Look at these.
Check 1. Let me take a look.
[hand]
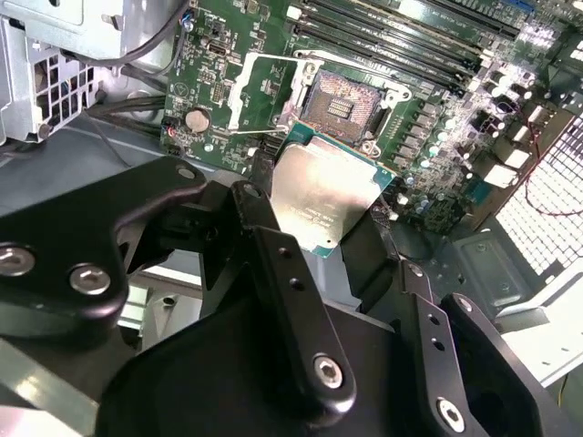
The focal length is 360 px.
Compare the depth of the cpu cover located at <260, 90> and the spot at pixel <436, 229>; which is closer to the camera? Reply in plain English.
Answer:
The cpu cover located at <260, 90>, I think.
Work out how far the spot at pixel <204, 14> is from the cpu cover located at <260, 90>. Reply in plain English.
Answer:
Straight line: 2.7 inches.
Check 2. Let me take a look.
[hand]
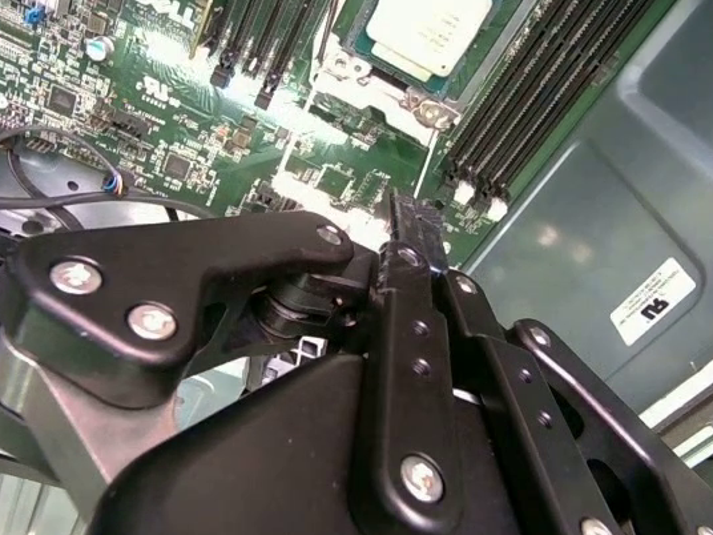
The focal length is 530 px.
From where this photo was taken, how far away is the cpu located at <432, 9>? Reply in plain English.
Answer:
The cpu located at <432, 9> sits about 8.4 inches away.
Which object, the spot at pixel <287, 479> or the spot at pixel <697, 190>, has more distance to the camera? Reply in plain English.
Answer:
The spot at pixel <697, 190>.
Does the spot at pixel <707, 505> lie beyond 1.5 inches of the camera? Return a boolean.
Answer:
True
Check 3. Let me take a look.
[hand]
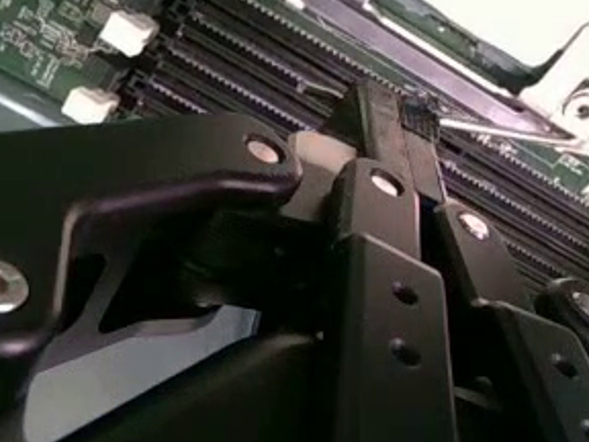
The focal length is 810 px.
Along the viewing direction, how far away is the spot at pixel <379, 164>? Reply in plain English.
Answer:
The spot at pixel <379, 164> sits about 4.8 inches away.
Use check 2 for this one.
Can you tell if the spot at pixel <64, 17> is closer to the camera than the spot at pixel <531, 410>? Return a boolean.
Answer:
False
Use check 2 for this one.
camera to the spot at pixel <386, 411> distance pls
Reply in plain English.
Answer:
The spot at pixel <386, 411> sits about 2.8 inches away.
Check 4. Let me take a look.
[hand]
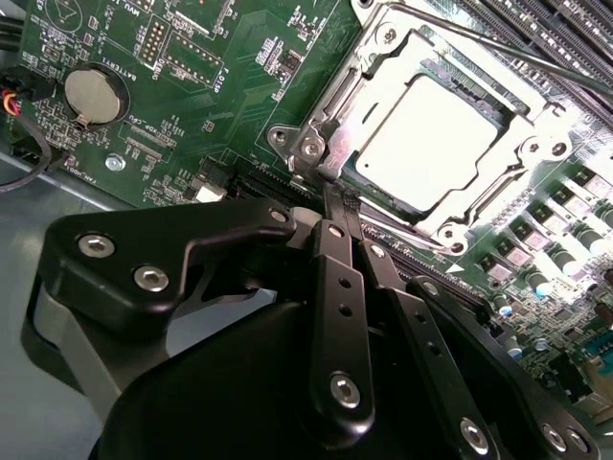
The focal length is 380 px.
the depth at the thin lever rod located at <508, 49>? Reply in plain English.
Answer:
I'd estimate 5.1 inches.
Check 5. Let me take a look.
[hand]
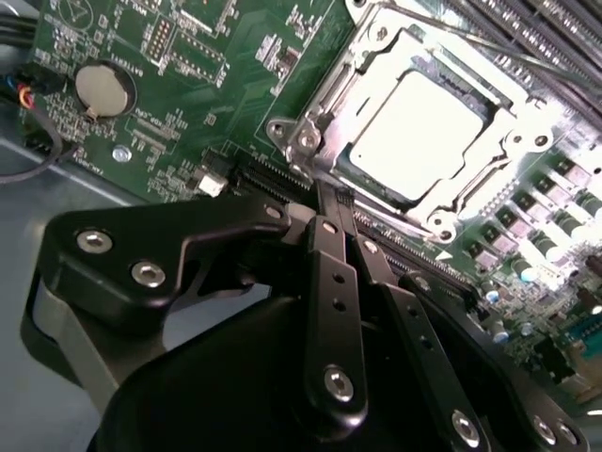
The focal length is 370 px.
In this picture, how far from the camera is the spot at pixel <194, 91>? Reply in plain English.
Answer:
Somewhere near 5.8 inches.
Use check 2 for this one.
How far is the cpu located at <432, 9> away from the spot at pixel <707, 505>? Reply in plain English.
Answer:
It's about 7.7 inches.
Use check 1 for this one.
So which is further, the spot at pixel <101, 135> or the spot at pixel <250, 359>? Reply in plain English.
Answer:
That would be the spot at pixel <101, 135>.
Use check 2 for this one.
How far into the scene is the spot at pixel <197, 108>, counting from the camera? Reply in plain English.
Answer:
It's about 9.8 inches away.
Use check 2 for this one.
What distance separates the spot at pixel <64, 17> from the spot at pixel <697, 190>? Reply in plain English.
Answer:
My estimate is 10.2 inches.
